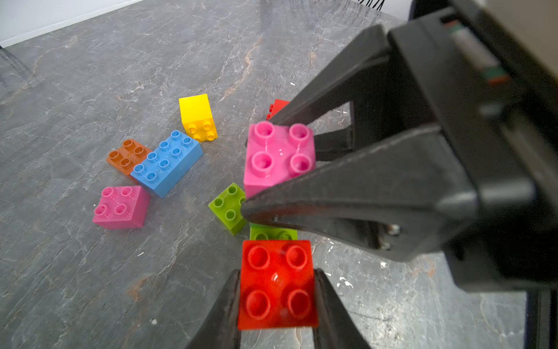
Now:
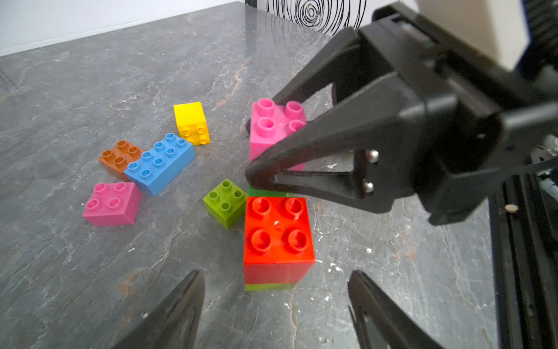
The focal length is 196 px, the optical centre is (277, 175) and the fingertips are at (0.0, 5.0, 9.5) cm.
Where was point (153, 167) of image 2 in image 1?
[159, 169]
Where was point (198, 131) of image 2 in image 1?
[204, 128]
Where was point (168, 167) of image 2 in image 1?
[174, 169]
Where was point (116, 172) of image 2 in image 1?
[123, 173]
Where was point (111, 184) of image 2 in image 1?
[118, 188]
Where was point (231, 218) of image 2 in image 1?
[236, 227]
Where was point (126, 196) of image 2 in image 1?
[133, 201]
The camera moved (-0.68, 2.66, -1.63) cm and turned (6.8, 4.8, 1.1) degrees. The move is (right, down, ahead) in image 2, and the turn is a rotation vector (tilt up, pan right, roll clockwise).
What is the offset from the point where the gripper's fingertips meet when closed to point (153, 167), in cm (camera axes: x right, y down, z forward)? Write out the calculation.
In image 1: (159, 169)
Lens distortion: small
Corrected for the turn = (159, 169) rotated by (-6.8, -4.8, -1.1) degrees = (135, 195)
Parallax in y = 195 - 167 = 28 px
Pixels from centre = 195 - 175 = 20 px
Depth = (focal length * move down - pixels from centre * move ahead) / parallax = (196 * 2.66 - 20 * (-1.63)) / 28 = (521.36 - (-32.6)) / 28 = 553.96 / 28 = 19.8 cm
Right of the camera = (x - centre x) * depth / focal length = (153 - 277) * 19.8 / 196 = -12.5 cm
Down from the camera = (y - centre y) * depth / focal length = (167 - 175) * 19.8 / 196 = -0.8 cm
Offset = (right, down, depth) - fingertips = (-12.5, -0.8, 19.8) - (0.0, 5.0, 9.5) = (-12.5, -5.8, 10.3) cm
Between the fingers? no
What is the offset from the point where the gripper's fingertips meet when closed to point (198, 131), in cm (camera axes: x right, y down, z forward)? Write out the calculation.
In image 1: (204, 128)
Lens distortion: small
Corrected for the turn = (204, 128) rotated by (-6.8, -4.8, -1.1) degrees = (186, 152)
Parallax in y = 152 - 131 = 21 px
Pixels from centre = 152 - 175 = -23 px
Depth = (focal length * move down - pixels from centre * move ahead) / parallax = (196 * 2.66 - (-23) * (-1.63)) / 21 = (521.36 - 37.49) / 21 = 483.87 / 21 = 23.0 cm
Right of the camera ≈ -9.2 cm
Down from the camera ≈ -4.7 cm
Offset = (right, down, depth) - fingertips = (-9.2, -4.7, 23.0) - (0.0, 5.0, 9.5) = (-9.2, -9.7, 13.5) cm
Between the fingers? no
